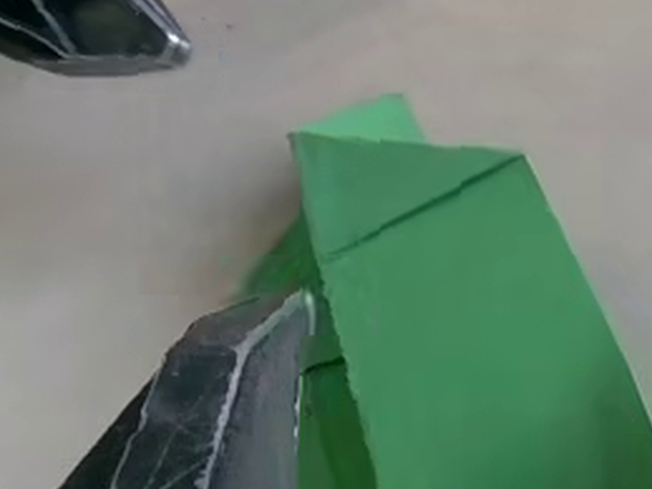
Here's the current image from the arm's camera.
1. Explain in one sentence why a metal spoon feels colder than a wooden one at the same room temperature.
Metal conducts heat away from your hand faster than wood does.
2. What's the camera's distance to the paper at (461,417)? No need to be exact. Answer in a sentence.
The distance from the camera to the paper at (461,417) comes out to 12 cm.
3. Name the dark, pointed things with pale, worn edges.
gripper fingers
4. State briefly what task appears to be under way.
handling a folded green item
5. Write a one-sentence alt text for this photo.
Two dark gripper fingers are near a creased green paper-like object on a pale surface.
